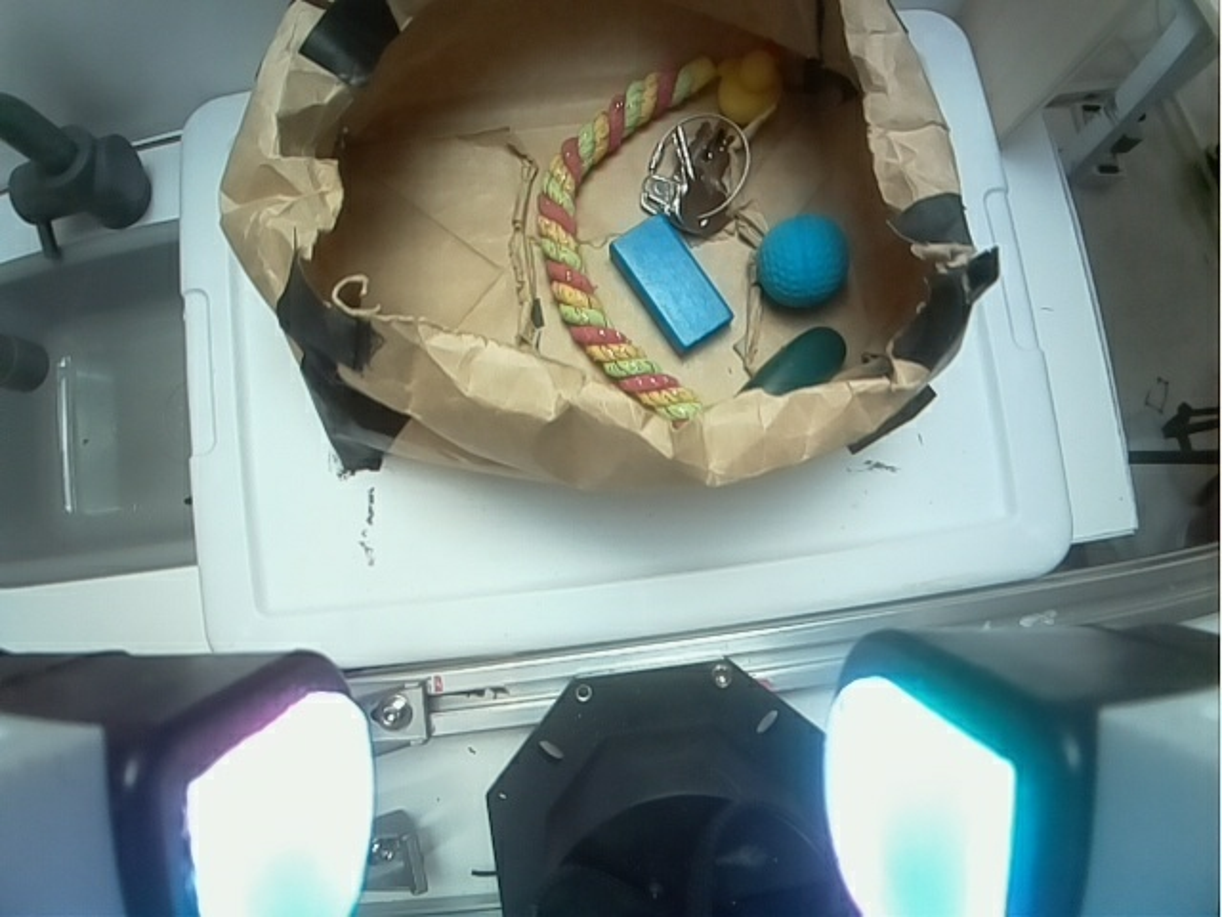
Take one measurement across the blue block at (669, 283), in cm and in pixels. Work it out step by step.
Real size ≈ 3.2 cm
Edge pixels: (641, 303), (698, 264)
Size in pixels = √((698 - 641)² + (303 - 264)²) = 69 px
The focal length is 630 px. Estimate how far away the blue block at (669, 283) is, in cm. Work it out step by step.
Depth = focal length × real size / size in pixels = 630 × 3.2 / 69 = 29.2 cm
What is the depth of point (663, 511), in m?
0.302
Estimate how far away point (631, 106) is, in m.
0.298
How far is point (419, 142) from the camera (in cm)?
31.6
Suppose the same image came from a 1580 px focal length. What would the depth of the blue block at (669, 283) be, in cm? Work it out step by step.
Depth = focal length × real size / size in pixels = 1580 × 3.2 / 69 = 73.3 cm
